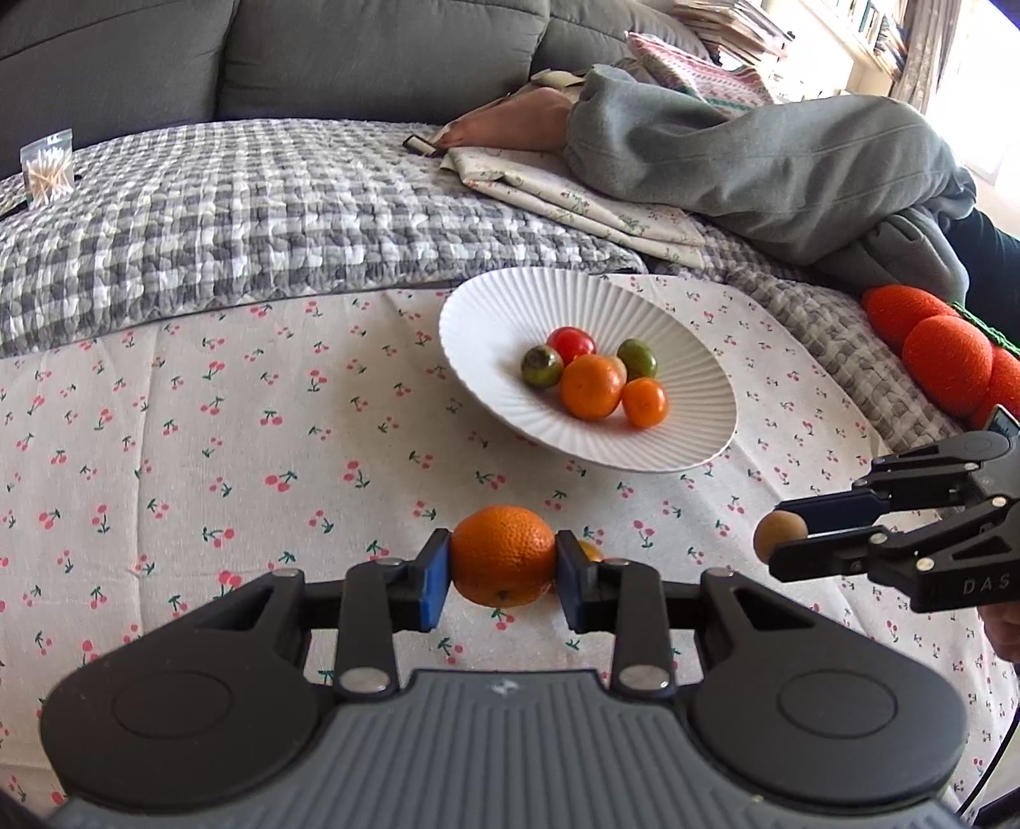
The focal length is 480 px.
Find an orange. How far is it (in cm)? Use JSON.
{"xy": [504, 557], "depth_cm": 13.5}
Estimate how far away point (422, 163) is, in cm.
49.8
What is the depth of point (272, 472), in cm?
24.1
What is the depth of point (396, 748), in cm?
4.7
